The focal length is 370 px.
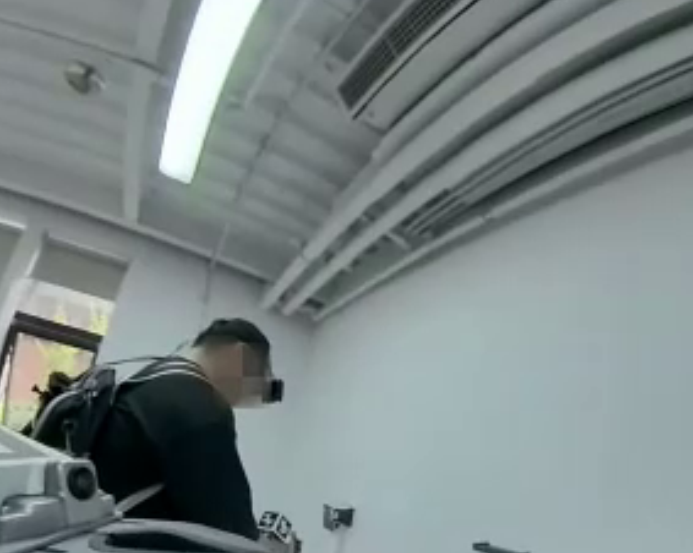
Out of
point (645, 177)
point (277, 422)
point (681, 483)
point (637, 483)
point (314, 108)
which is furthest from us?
point (277, 422)

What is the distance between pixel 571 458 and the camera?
841mm

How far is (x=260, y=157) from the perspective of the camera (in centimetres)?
226.4

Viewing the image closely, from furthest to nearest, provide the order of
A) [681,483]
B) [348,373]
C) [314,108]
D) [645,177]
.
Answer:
1. [348,373]
2. [314,108]
3. [645,177]
4. [681,483]

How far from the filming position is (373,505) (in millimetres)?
1560

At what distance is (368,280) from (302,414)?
1186 millimetres

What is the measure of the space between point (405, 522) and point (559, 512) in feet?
2.497

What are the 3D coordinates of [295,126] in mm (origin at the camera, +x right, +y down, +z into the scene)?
(-275, -777, 2026)

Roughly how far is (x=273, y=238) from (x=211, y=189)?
1.904ft

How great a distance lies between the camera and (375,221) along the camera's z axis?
6.503 ft

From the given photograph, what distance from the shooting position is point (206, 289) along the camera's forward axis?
300.3 centimetres

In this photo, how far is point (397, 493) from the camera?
57.03 inches

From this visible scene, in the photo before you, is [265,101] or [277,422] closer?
[265,101]

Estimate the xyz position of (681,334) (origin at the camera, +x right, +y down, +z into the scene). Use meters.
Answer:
(0.884, 0.085, 0.741)

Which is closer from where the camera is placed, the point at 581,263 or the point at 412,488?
the point at 581,263

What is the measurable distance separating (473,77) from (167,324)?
2.481 metres

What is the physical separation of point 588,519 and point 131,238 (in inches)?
129.94

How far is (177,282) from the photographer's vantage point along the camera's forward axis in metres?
2.919

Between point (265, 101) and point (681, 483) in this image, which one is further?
point (265, 101)

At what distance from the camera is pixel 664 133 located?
1006mm

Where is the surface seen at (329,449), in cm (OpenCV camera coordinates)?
(-14.4, 106.4, 218.7)

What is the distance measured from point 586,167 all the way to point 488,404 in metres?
0.982

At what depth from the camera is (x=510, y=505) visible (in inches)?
36.72
